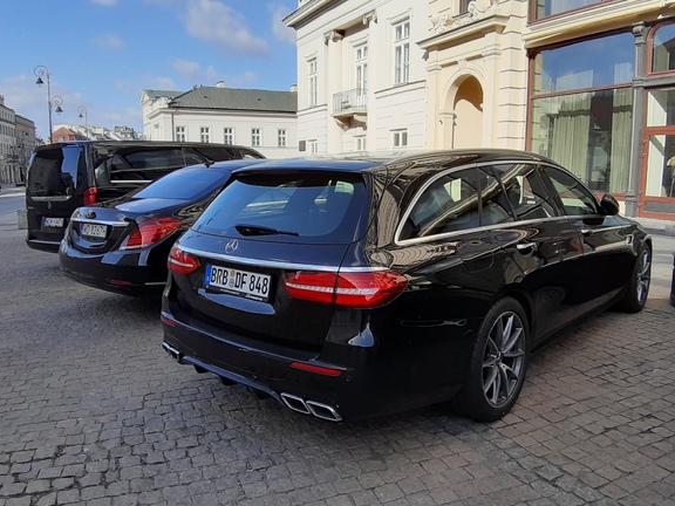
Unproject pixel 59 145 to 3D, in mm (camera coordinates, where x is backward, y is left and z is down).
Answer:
(-8132, 3925, -1512)

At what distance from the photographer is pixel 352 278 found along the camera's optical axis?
2.87 m

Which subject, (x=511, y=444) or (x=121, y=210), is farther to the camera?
(x=121, y=210)

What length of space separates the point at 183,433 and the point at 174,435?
0.18 ft

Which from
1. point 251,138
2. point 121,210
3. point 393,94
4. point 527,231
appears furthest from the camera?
point 251,138

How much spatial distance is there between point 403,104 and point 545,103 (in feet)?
23.2

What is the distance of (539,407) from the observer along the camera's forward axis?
3.87 meters

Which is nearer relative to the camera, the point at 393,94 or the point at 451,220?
the point at 451,220

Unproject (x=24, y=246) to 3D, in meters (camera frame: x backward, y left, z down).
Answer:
(-11.85, 6.44, -0.13)

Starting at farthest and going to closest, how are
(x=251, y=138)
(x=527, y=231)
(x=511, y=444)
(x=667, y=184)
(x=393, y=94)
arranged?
(x=251, y=138)
(x=393, y=94)
(x=667, y=184)
(x=527, y=231)
(x=511, y=444)

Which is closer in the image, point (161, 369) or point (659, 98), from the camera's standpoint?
point (161, 369)

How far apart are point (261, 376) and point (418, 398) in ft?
2.82

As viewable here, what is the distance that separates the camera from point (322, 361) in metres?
2.93

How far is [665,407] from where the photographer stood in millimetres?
3833

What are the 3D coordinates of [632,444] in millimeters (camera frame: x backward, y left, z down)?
(-3343, -1705, 1108)

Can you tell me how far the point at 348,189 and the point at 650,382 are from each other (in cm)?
278

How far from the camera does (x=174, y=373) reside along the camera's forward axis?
449cm

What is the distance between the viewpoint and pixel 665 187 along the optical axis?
14.8 meters

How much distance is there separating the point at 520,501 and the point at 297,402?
1.20 m

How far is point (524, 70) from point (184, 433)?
1758 centimetres

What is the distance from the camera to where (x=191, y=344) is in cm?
354

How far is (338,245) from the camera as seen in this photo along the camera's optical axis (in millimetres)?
3010

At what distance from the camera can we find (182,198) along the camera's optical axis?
6.12 m
